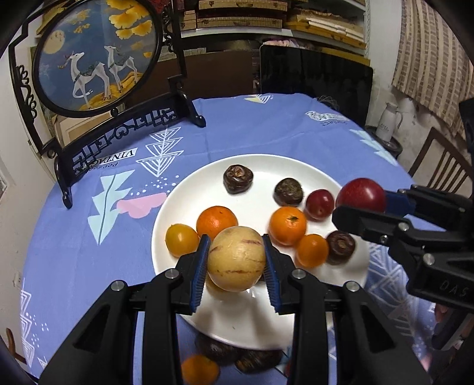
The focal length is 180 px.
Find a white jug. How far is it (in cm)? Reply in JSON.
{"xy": [384, 125], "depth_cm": 91.0}
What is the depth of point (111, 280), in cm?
17.8
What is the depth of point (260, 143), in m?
0.361
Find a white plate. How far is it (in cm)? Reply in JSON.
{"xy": [244, 320], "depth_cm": 14.7}
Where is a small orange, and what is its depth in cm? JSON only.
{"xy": [313, 248], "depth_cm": 16.7}
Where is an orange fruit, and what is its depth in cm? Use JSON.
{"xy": [287, 226], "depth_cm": 18.4}
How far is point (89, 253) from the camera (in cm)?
20.1
